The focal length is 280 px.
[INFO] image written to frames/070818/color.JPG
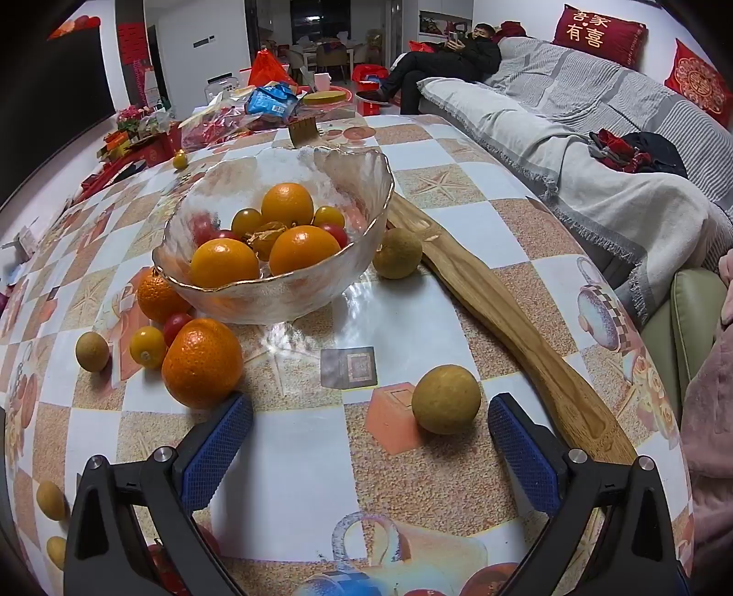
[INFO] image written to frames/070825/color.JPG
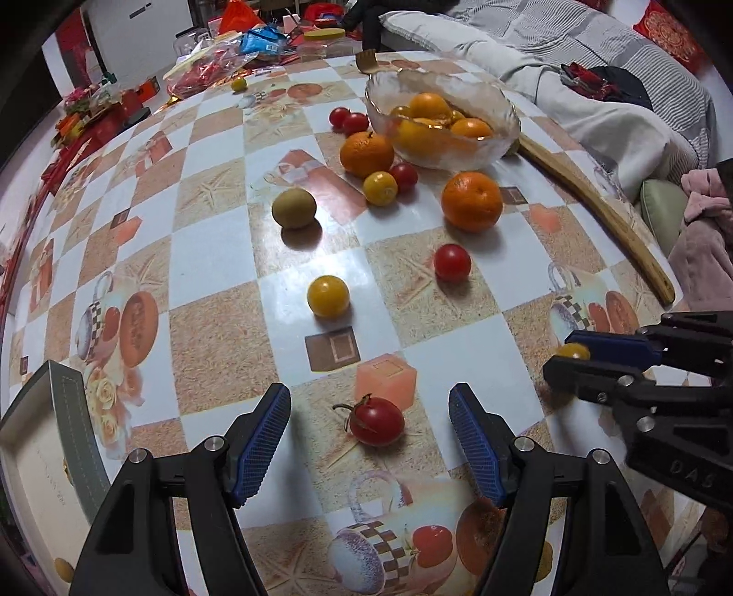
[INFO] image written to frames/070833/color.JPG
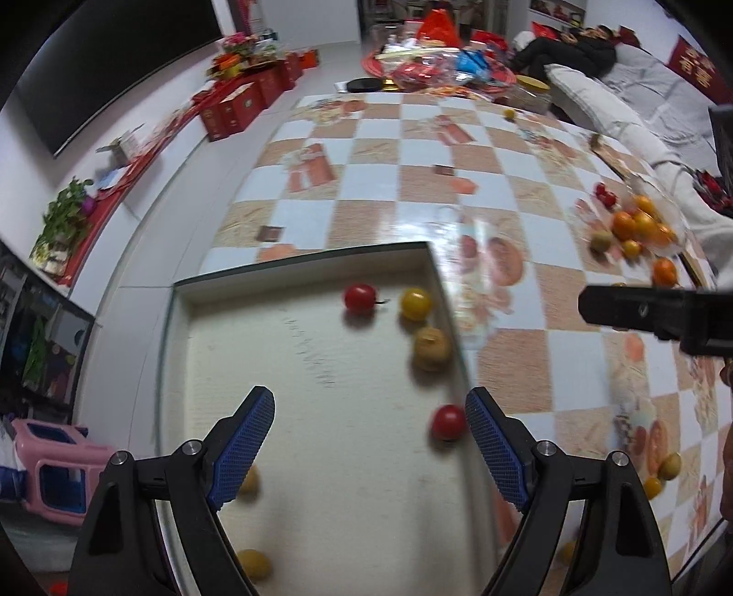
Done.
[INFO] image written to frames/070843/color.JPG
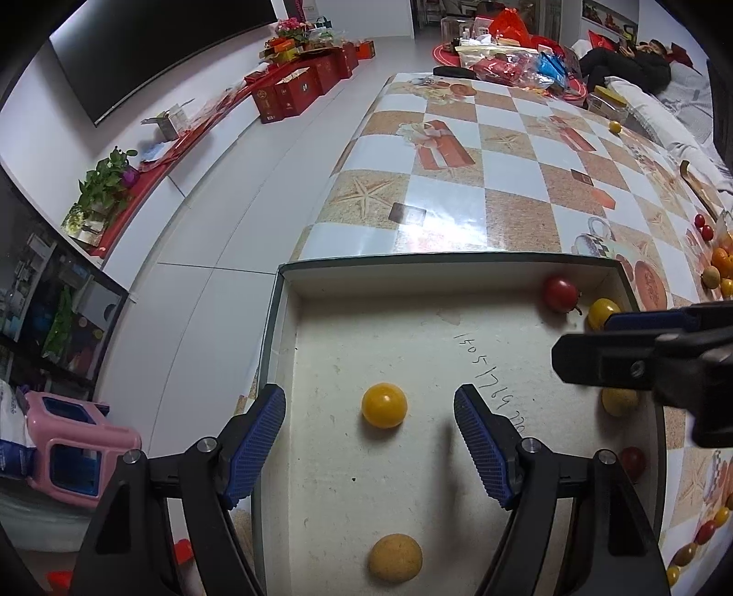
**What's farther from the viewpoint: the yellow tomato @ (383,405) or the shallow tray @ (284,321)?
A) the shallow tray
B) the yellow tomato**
A)

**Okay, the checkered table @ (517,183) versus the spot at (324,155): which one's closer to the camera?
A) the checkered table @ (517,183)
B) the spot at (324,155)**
A)

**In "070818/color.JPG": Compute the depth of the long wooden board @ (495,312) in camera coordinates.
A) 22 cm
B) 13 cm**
B)

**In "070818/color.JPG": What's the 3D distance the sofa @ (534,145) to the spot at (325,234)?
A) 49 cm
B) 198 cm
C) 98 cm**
C)

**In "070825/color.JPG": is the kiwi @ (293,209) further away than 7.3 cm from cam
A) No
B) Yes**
B)

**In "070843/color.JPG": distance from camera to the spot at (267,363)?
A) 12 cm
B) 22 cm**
A)

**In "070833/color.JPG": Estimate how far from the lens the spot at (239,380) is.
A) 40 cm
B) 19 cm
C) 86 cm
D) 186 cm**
B)

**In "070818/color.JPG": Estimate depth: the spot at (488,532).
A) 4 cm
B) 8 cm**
B)

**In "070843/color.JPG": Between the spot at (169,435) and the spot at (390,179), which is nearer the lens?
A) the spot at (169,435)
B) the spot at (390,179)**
B)

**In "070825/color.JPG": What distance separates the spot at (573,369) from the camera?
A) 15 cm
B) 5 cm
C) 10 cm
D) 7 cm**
C)

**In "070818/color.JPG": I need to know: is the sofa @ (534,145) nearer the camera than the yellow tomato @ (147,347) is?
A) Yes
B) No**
B)

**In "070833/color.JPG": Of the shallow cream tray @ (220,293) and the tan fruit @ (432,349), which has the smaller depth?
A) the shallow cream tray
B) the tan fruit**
B)

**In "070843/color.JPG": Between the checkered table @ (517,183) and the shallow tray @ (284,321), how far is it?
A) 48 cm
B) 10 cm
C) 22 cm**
C)

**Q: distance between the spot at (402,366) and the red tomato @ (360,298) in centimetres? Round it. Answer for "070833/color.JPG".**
5 cm

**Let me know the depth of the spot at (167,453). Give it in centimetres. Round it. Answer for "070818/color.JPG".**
6 cm

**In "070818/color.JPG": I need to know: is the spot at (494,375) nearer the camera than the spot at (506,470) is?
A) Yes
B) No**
B)

